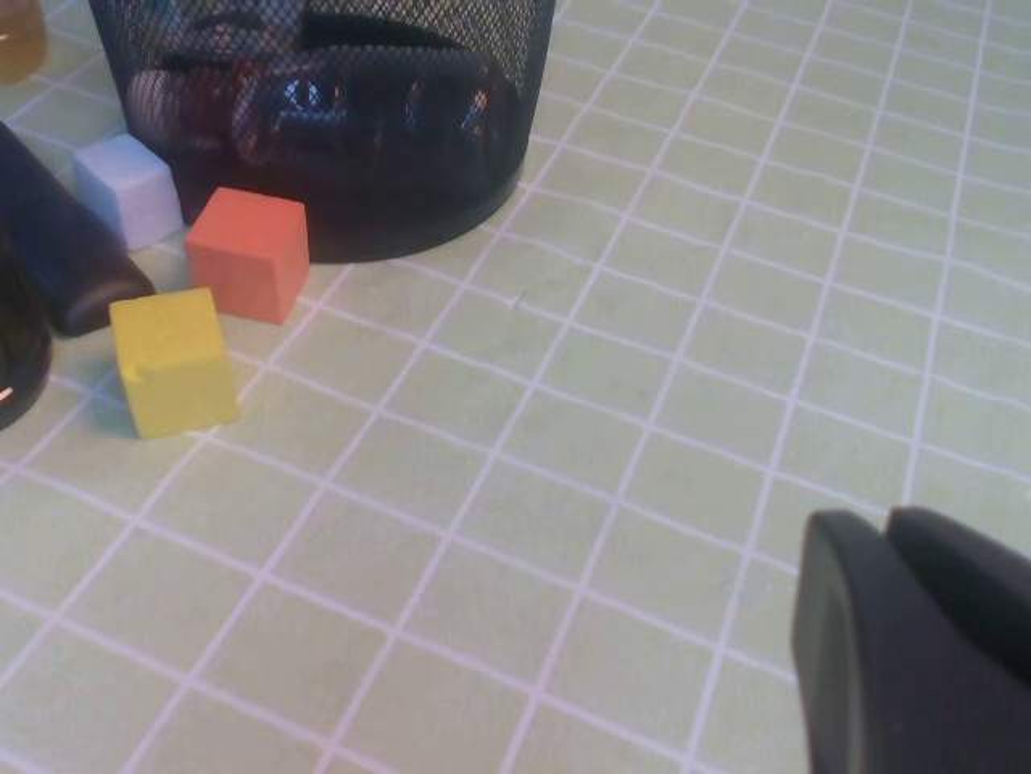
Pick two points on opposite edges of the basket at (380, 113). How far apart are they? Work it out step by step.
Real size ~ 17.6 cm
Opposite edges: (129, 131), (529, 131)
Size in pixels = 529 - 129 = 400 px
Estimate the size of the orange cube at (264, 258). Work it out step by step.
Real size ~ 5.2 cm
Opposite edges: (185, 242), (308, 267)
Size in pixels = sqrt((308 - 185)**2 + (267 - 242)**2) = 126 px
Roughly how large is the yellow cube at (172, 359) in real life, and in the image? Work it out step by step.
Real size ~ 4.9 cm
Opposite edges: (159, 296), (187, 429)
Size in pixels = sqrt((187 - 159)**2 + (429 - 296)**2) = 136 px
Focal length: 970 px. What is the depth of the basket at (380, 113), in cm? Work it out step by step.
Depth = focal length * real size / size in pixels = 970 * 17.6 / 400 = 42.7 cm
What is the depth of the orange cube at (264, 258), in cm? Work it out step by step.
Depth = focal length * real size / size in pixels = 970 * 5.2 / 126 = 40.0 cm
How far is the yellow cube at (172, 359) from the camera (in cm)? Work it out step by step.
Depth = focal length * real size / size in pixels = 970 * 4.9 / 136 = 34.9 cm
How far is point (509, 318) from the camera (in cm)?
41.6
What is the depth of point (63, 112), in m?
0.487
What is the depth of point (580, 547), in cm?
34.3
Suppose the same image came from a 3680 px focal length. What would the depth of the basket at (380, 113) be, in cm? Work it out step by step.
Depth = focal length * real size / size in pixels = 3680 * 17.6 / 400 = 161.9 cm
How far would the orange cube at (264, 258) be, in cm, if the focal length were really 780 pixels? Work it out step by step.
Depth = focal length * real size / size in pixels = 780 * 5.2 / 126 = 32.2 cm
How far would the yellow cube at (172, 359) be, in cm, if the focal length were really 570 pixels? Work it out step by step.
Depth = focal length * real size / size in pixels = 570 * 4.9 / 136 = 20.5 cm
